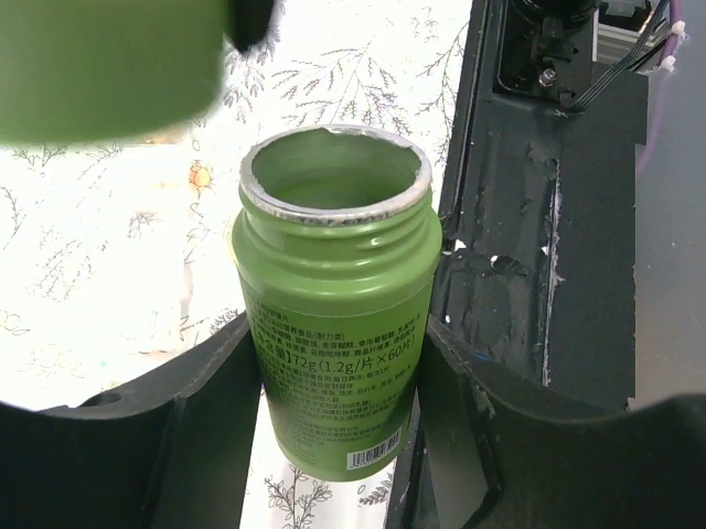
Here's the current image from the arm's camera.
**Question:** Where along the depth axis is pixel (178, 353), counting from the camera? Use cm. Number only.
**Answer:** 23.8

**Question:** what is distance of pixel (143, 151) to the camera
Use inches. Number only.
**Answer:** 10.7

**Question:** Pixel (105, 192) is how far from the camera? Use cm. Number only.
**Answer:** 26.3

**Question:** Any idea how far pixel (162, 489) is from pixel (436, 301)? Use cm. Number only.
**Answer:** 21.5

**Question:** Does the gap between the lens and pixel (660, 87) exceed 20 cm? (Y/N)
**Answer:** Y

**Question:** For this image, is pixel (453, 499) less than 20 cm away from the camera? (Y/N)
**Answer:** Y

